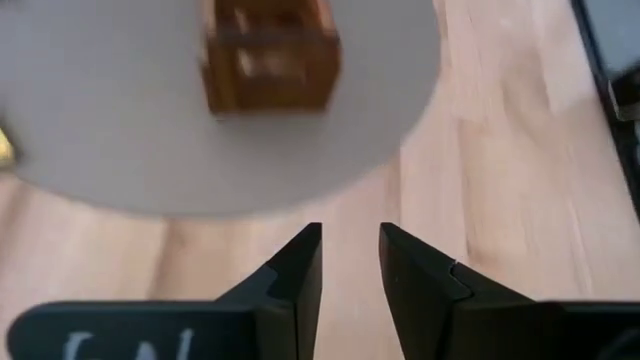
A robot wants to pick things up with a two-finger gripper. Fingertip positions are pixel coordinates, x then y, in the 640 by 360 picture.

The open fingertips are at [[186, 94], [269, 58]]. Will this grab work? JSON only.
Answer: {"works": false, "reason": "slips"}

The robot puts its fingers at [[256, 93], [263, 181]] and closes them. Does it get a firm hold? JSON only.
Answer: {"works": false, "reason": "misses"}

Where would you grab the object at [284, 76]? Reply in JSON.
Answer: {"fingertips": [[192, 67], [347, 83]]}

